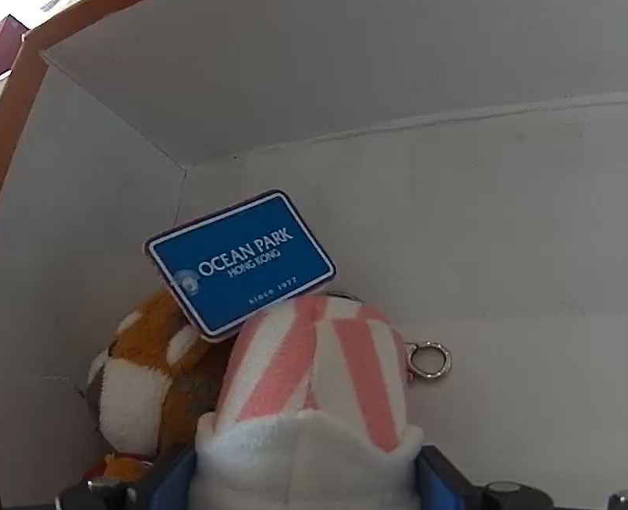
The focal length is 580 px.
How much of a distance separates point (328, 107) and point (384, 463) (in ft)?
0.530

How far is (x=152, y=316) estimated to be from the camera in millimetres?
186

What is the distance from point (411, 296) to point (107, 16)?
0.502ft

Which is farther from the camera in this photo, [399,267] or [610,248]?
[399,267]

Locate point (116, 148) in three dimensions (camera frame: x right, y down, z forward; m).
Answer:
(-0.088, -0.049, 0.251)

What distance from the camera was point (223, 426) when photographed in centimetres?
12.6

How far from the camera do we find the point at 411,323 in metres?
0.210

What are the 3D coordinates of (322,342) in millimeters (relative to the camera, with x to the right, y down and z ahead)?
(2, 20, 133)

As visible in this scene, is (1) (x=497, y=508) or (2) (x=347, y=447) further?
(2) (x=347, y=447)

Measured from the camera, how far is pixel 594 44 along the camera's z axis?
0.180 metres

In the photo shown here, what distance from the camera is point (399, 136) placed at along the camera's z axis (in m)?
0.244

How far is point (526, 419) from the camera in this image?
0.179 metres

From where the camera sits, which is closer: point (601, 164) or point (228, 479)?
point (228, 479)

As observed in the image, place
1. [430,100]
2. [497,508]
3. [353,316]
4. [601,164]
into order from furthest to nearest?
[430,100]
[601,164]
[353,316]
[497,508]

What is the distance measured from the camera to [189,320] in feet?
0.560

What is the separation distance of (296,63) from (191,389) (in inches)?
4.94

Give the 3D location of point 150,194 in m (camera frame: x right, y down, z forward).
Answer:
(-0.077, -0.030, 0.271)

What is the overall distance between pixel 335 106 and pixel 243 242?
0.080 metres

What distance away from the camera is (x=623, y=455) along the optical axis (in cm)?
16.0

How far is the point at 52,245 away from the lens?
0.213m

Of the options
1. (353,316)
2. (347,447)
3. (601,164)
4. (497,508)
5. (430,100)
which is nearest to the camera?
(497,508)

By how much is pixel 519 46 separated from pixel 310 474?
0.160 m

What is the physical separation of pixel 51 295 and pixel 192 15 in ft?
0.383
